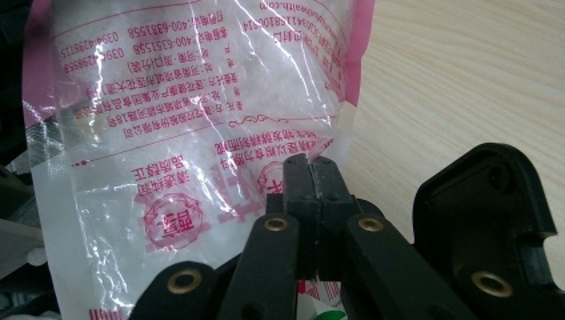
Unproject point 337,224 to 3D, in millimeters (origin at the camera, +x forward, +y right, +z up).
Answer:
(80, 15, -18)

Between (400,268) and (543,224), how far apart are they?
42mm

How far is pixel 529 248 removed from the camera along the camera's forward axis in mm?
66

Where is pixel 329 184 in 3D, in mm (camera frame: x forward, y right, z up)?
(90, 15, -8)

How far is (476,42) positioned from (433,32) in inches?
1.52

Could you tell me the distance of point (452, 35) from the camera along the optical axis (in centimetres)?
27.6

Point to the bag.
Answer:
(200,100)

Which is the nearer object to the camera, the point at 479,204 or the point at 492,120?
the point at 479,204

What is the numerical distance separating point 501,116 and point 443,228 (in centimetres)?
17.6

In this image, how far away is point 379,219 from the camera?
2.95 inches

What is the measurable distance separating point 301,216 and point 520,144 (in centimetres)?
23.3

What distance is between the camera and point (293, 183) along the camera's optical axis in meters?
0.09

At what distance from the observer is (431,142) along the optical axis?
245 millimetres

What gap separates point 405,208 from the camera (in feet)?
0.76

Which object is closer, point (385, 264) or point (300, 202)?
point (385, 264)

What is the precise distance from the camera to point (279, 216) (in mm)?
77

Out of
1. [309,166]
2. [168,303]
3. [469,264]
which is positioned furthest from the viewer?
[309,166]

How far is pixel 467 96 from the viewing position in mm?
251
